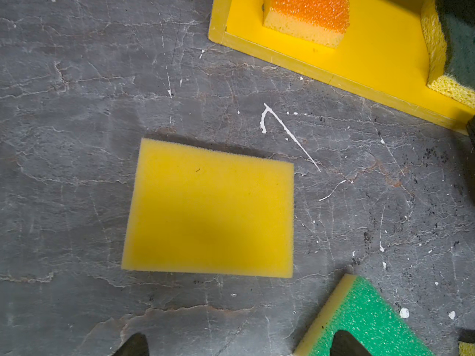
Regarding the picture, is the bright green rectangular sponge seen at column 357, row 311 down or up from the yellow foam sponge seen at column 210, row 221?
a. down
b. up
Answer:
a
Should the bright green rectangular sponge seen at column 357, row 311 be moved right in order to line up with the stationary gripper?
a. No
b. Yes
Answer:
a
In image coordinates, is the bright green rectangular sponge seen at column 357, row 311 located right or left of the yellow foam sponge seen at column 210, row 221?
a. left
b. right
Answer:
b
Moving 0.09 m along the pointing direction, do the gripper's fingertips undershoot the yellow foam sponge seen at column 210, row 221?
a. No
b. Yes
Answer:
a
